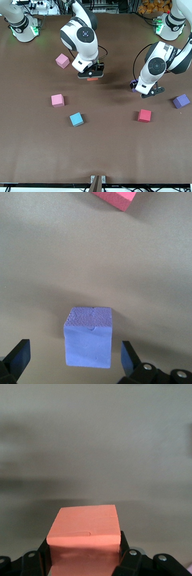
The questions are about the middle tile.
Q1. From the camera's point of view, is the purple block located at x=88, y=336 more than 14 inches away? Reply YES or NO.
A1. NO

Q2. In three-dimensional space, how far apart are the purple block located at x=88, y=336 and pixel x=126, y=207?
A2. 6.1 inches

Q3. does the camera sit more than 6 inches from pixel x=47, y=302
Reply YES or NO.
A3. YES

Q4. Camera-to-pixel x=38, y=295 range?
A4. 9.3 inches

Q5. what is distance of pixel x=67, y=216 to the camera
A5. 7.9 inches

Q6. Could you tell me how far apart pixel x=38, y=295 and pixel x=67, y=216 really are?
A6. 4.8 inches

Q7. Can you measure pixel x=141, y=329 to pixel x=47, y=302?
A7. 6.0 inches

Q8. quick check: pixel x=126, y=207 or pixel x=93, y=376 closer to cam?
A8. pixel x=126, y=207

